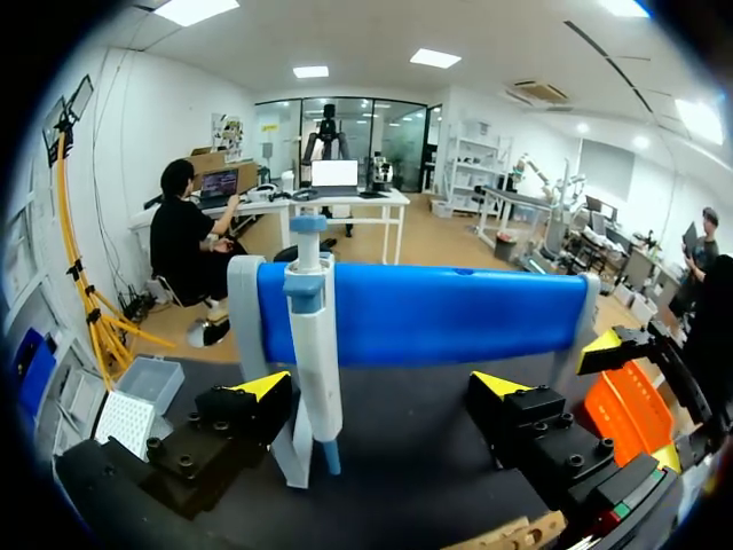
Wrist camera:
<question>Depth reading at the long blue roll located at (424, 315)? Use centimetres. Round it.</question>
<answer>15 centimeters.</answer>
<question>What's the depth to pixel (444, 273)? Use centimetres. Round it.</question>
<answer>15 centimeters.</answer>
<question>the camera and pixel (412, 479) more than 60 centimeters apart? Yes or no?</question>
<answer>No.</answer>
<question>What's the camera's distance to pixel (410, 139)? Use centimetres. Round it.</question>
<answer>488 centimeters.</answer>
